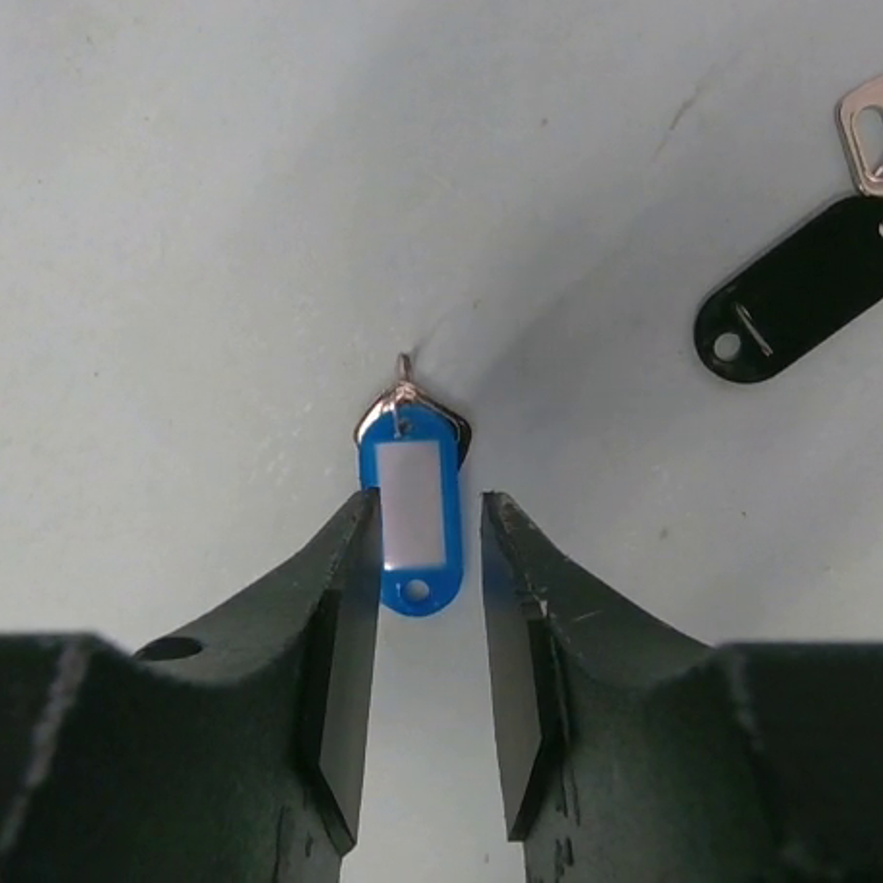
For horizontal centring in the photo, must the black tag travel left or right?

left

Is the blue-tagged key to the left or right of the black tag in the image?

left

In this photo, would you say the black tag is down or up from the blue-tagged key?

up

